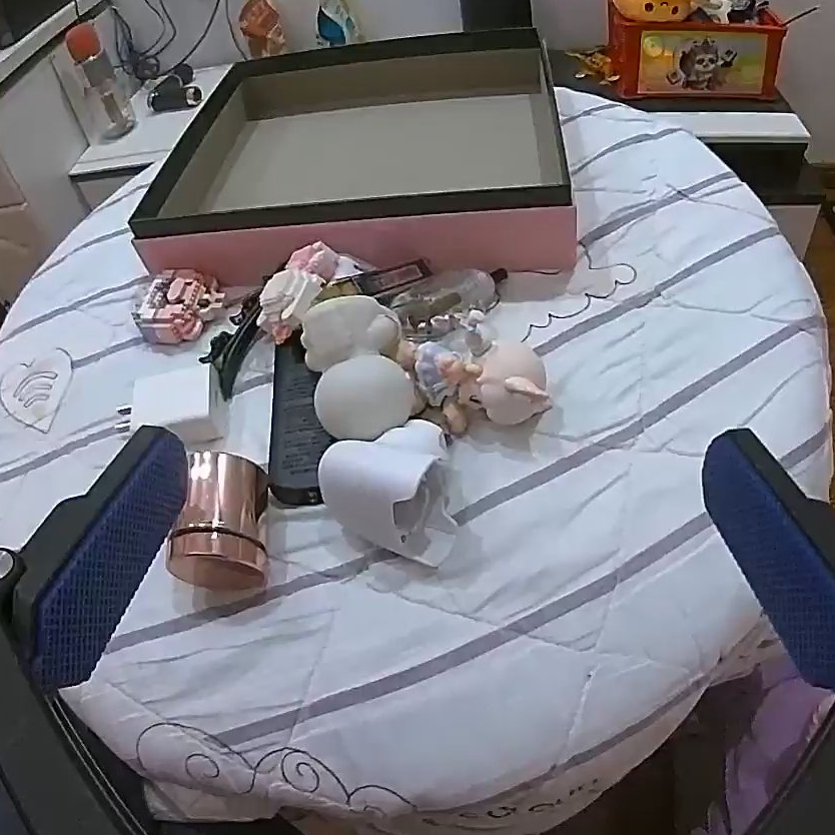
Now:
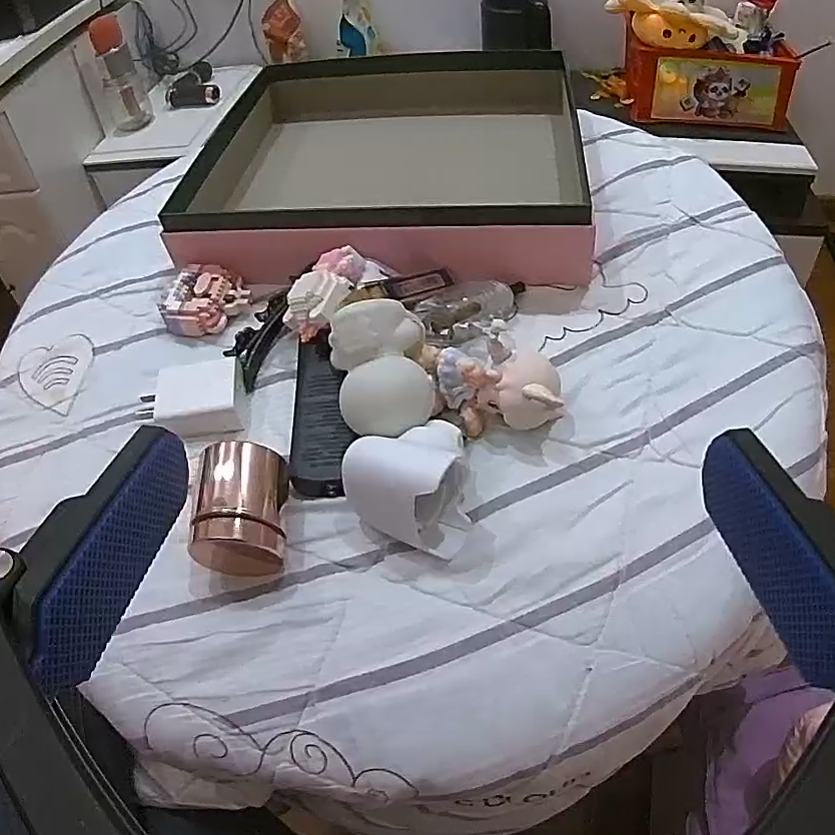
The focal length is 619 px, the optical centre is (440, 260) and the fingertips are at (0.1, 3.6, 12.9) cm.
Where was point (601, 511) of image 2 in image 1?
[597, 505]
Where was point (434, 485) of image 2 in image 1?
[413, 490]
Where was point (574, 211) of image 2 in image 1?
[554, 192]
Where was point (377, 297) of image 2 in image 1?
[350, 294]
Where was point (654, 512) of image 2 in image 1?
[652, 505]
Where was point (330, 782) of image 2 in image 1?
[325, 799]
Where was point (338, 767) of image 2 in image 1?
[331, 785]
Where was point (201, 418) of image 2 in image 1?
[179, 428]
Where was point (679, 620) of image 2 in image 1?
[684, 618]
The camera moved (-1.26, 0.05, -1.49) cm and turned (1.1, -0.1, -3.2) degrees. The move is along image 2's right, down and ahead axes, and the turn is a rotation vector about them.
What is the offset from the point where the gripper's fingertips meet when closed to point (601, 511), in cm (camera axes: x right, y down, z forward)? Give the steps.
In image 1: (597, 505)
Lens distortion: too large to triangulate
Estimated depth ≈ 27.0 cm
Right of the camera ≈ 7.6 cm
Down from the camera ≈ 11.9 cm
Offset = (right, down, depth) − fingertips = (7.6, 11.9, 27.0) − (0.1, 3.6, 12.9) = (7.5, 8.3, 14.1) cm
Would closing now pinch that exact spot? no
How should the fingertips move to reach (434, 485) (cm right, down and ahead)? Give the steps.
In image 1: (413, 490)
Lens distortion: too large to triangulate
Estimated depth ≈ 23.8 cm
Right of the camera ≈ -0.2 cm
Down from the camera ≈ 9.0 cm
Offset = (right, down, depth) − fingertips = (-0.2, 9.0, 23.8) − (0.1, 3.6, 12.9) = (-0.3, 5.4, 10.9) cm
Would closing now pinch that exact spot? no
